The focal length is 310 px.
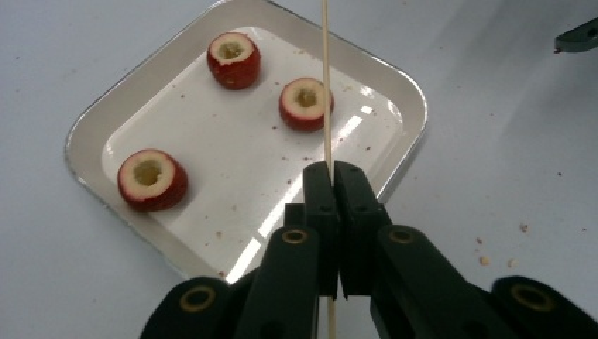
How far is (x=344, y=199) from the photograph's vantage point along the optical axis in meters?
0.08

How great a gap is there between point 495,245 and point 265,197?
117mm

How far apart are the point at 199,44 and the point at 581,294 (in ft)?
0.80

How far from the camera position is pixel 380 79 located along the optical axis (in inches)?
7.06

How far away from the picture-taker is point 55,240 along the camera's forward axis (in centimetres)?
15.3

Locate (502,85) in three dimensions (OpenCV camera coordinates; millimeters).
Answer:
(127, -53, 189)

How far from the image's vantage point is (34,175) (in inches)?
6.58

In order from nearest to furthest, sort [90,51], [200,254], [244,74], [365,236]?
[365,236] → [200,254] → [244,74] → [90,51]

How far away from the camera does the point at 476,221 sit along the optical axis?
0.15 m

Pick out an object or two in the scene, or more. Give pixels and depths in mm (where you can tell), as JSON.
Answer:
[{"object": "thin wooden skewer", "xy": [326, 84]}, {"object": "white tray", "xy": [405, 92], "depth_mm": 172}]

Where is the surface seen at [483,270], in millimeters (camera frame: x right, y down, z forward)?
(88, 48, 146)

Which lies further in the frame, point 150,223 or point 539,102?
point 539,102

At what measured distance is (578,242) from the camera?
5.93 inches

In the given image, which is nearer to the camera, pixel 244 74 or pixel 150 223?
pixel 150 223

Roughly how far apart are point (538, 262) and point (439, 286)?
132 mm

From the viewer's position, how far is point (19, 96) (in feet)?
0.62

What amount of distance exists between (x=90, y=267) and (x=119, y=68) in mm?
124

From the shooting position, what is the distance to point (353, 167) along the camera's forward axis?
96 millimetres
